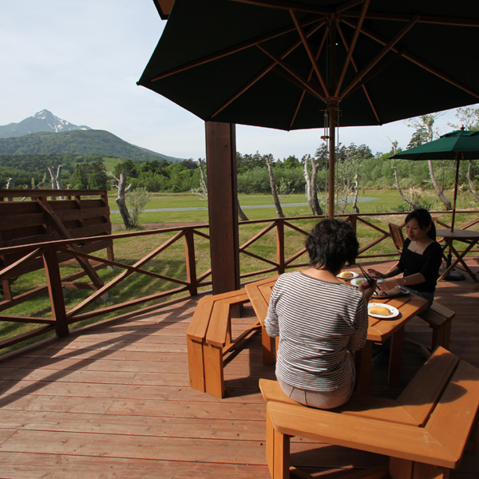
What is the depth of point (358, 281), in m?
1.920
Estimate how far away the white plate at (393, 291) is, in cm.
188.6
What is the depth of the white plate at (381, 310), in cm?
163.1
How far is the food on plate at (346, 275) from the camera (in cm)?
210.5
